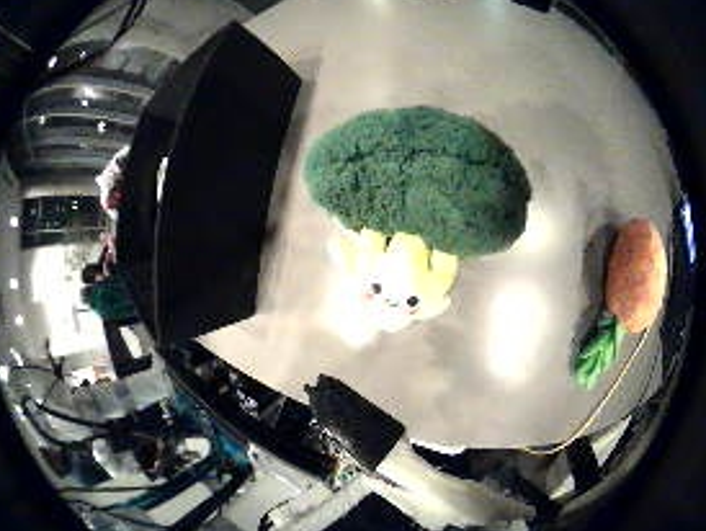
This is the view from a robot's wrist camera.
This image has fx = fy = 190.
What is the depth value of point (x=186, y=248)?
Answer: 0.143 m
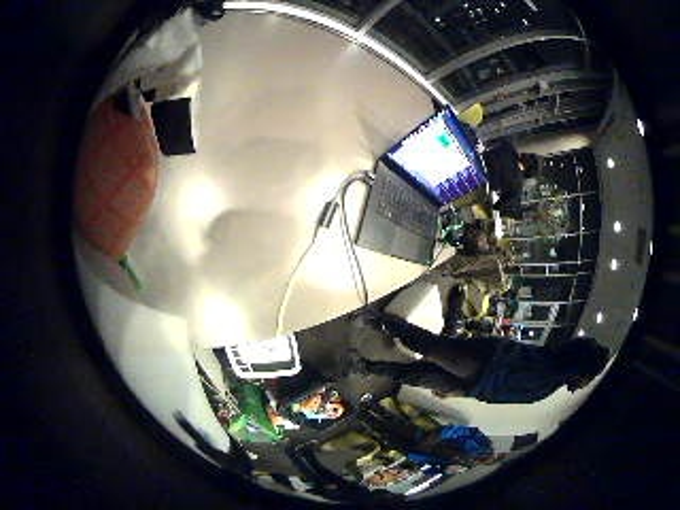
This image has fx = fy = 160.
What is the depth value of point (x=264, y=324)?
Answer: 0.234 m
